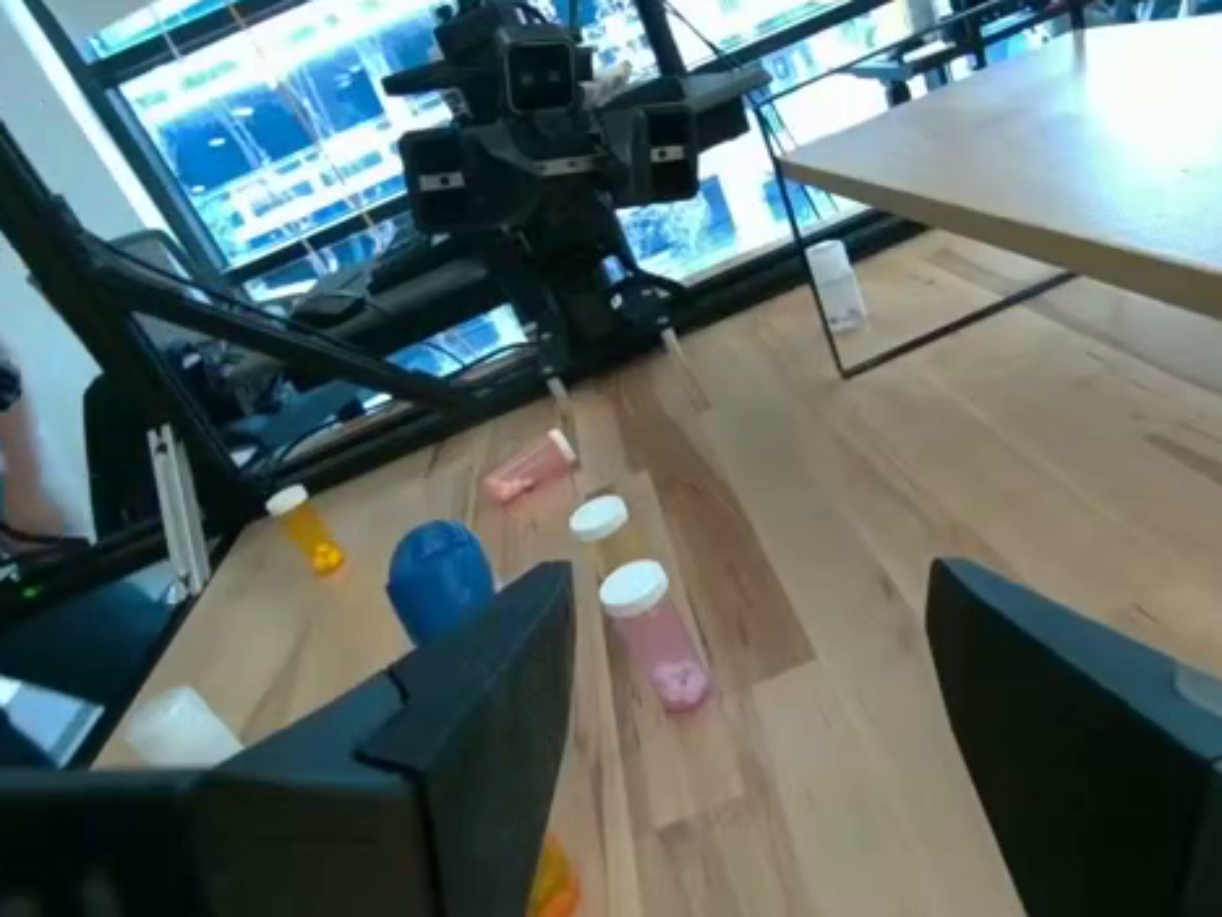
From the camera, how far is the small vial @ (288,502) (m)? ~0.575 m
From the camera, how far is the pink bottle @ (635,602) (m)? ~0.320 m
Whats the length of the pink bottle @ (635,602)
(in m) ~0.066 m
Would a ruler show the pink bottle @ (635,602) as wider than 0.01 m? Yep
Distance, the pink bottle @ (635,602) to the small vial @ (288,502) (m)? ~0.360 m
